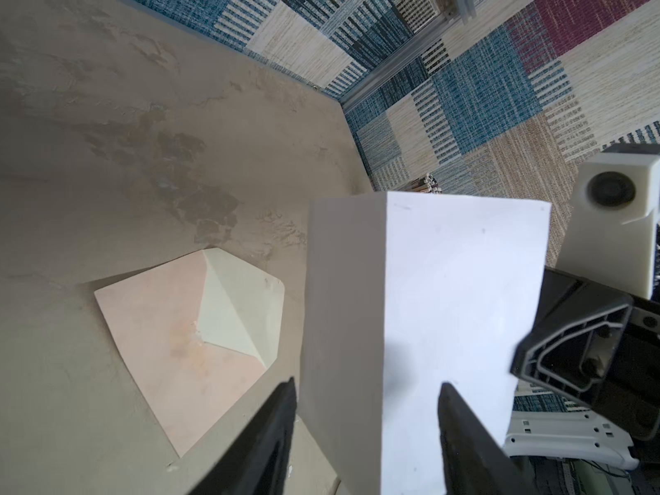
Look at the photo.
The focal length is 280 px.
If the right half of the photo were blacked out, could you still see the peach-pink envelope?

Yes

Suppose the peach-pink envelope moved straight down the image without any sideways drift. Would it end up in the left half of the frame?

Yes

